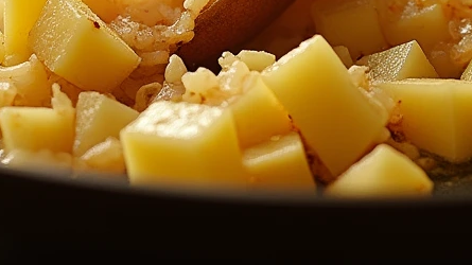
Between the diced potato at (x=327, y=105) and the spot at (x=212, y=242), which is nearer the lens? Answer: The spot at (x=212, y=242) is in front.
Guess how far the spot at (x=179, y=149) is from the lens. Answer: Looks like 17.0 in.
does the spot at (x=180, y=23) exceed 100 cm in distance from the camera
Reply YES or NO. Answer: NO
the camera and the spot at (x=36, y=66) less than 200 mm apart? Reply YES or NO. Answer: NO
